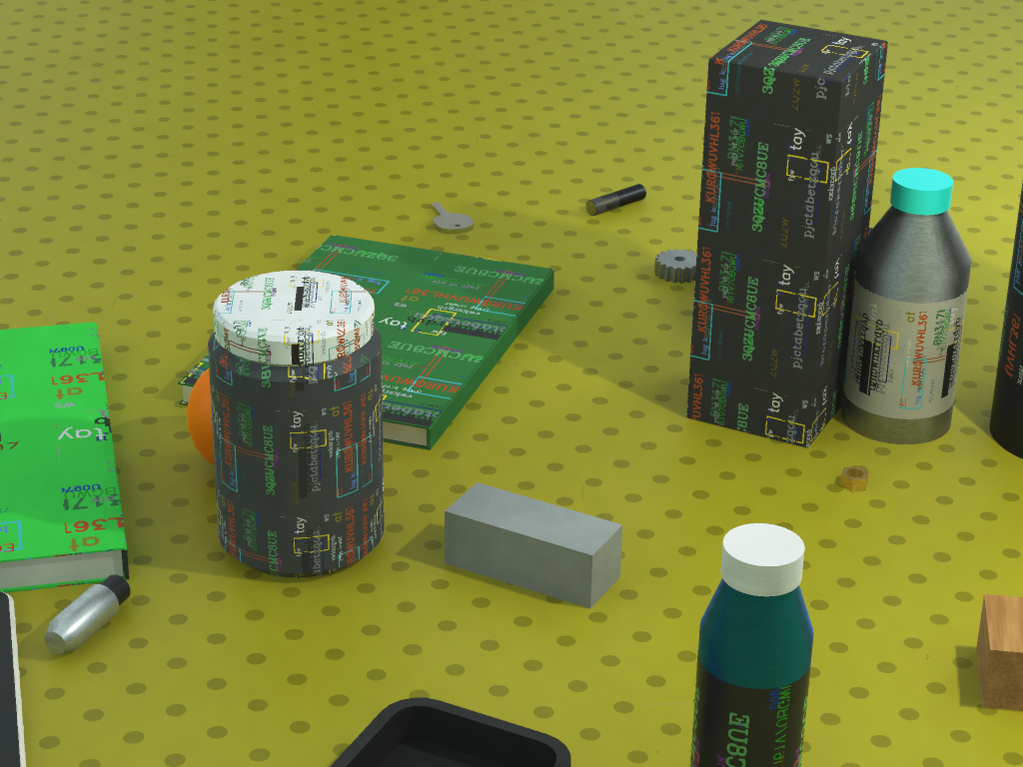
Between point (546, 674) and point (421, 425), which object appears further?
point (421, 425)

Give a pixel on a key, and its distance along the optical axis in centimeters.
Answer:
(451, 221), 135.5 centimeters

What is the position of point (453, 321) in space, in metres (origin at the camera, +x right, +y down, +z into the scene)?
(-0.033, -0.035, 1.207)

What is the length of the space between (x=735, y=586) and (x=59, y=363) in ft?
1.59

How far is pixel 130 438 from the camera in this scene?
1109 mm

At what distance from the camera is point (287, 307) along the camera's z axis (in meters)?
0.96

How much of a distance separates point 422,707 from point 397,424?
0.26 m

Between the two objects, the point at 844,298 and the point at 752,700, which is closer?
the point at 752,700

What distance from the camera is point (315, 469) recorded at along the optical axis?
964mm

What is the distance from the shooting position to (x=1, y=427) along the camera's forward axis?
1081mm

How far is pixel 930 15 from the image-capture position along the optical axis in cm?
175.2

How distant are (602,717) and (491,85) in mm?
774

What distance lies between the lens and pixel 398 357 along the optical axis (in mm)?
1167

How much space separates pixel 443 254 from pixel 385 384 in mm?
171

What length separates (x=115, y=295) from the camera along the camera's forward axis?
126.0 centimetres

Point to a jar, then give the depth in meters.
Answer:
(297, 422), 0.951 meters

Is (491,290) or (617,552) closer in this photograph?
(617,552)

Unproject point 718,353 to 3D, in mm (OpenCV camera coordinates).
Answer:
(107, -16, 1112)

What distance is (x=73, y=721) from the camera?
0.90 metres
